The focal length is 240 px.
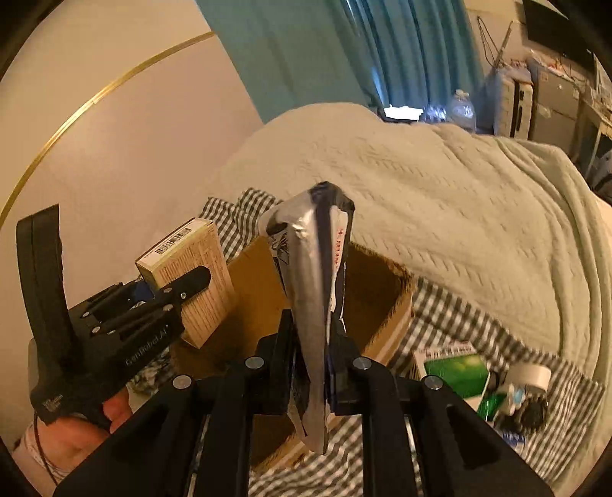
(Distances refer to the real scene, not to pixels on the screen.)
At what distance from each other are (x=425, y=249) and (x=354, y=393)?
37.8 centimetres

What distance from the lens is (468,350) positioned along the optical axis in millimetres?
244

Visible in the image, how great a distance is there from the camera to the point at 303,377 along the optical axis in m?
0.087

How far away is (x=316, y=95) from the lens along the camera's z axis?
3.505ft

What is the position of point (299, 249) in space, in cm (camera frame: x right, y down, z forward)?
(-0.1, -0.2, 7.0)

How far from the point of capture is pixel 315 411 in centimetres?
8.5

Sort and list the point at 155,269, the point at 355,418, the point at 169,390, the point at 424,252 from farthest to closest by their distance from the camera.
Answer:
the point at 424,252, the point at 355,418, the point at 155,269, the point at 169,390

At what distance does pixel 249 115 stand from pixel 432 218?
76.7 centimetres

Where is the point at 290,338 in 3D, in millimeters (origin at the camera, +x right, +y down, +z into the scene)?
(-5, 36, 97)

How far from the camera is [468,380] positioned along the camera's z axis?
20.6 centimetres

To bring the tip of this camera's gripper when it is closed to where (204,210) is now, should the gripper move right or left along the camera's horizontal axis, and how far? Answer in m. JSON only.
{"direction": "left", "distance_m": 0.296}

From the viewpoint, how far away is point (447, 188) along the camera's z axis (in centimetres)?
44.4

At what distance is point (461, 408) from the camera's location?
0.164ft

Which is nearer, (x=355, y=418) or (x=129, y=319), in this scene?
(x=129, y=319)

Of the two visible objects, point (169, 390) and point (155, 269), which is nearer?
point (169, 390)

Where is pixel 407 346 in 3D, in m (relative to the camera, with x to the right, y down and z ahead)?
(0.160, 0.136, 0.310)

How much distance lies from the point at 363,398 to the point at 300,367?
0.031 meters

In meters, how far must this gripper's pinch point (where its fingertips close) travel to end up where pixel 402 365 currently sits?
0.252

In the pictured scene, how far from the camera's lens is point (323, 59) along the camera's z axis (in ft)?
3.321

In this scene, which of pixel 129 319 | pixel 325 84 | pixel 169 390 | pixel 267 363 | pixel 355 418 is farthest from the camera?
pixel 325 84

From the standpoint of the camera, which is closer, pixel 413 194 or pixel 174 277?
pixel 174 277

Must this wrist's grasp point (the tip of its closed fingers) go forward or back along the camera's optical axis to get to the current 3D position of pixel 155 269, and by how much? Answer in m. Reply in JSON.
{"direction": "forward", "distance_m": 0.063}

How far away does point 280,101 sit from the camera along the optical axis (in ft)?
3.099

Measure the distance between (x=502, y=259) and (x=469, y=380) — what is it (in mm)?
228

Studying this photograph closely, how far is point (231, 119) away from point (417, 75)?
63.53 inches

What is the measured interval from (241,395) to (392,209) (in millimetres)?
491

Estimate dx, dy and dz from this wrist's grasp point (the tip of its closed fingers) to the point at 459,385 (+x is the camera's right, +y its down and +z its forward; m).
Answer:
(0.195, 0.123, 0.078)
